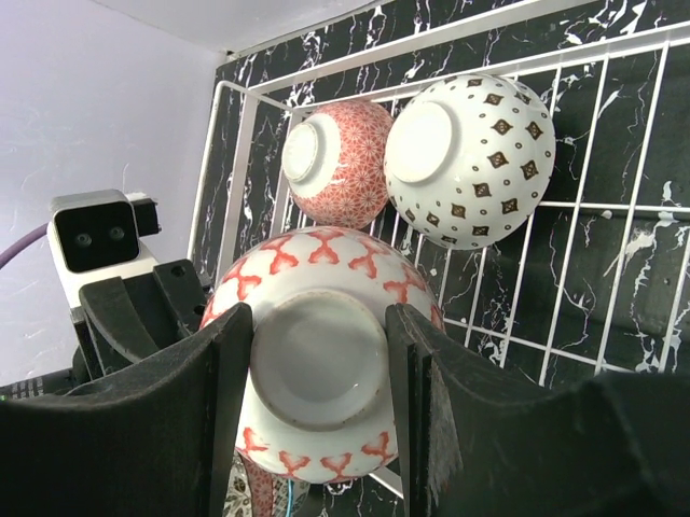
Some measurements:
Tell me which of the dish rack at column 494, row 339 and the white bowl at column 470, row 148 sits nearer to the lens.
the white bowl
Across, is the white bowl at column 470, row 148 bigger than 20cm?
no
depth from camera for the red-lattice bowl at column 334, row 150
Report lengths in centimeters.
32.0cm
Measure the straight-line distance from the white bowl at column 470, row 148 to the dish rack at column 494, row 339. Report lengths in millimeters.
152mm
